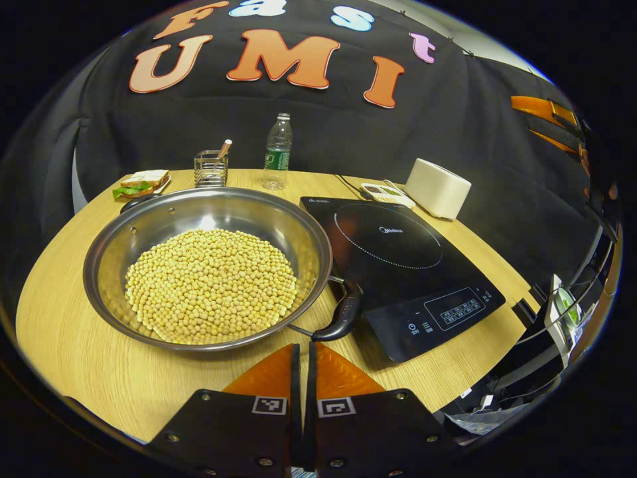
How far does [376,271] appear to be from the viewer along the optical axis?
25.2 cm

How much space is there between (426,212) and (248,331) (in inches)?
25.10

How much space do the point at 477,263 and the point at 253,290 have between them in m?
0.49

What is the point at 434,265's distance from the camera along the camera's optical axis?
287 millimetres

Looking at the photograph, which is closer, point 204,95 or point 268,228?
point 268,228

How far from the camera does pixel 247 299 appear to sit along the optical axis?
0.20 m

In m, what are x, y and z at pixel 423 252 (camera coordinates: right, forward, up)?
(0.170, 0.312, -0.024)

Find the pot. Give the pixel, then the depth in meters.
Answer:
(207, 265), 0.227 meters

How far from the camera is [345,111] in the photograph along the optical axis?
0.68m

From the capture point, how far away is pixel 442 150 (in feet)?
2.81

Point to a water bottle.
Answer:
[278, 151]

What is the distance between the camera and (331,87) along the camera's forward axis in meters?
0.59

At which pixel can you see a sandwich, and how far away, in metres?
[143, 182], 0.358 metres

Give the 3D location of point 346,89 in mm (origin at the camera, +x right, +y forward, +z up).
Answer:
(122, 608, 639)

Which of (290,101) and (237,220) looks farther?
(290,101)

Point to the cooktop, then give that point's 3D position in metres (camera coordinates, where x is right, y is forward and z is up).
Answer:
[402, 265], at (0.115, 0.272, -0.041)

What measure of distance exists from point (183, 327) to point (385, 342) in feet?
0.62

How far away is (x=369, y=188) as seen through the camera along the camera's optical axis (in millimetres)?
633

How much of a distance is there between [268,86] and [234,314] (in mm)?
786

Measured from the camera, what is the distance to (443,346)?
208 mm

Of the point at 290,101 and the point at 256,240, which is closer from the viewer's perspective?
the point at 256,240

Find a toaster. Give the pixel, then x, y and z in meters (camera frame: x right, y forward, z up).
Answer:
[438,188], at (0.359, 0.541, 0.168)

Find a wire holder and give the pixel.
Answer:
[210, 168]
